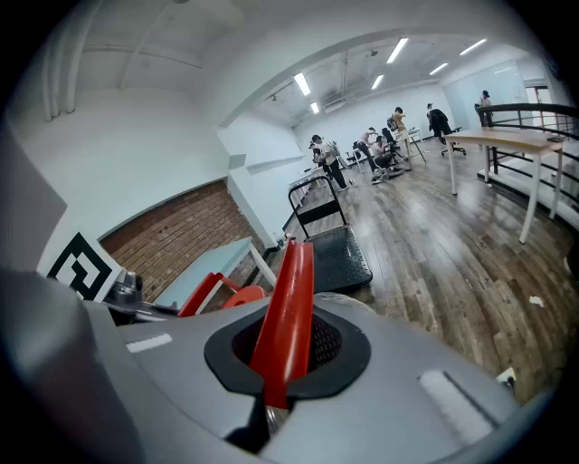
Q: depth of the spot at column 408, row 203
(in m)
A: 1.50
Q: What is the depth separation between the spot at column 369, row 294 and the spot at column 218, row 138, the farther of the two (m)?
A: 0.62
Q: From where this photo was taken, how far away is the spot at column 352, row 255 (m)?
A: 1.10
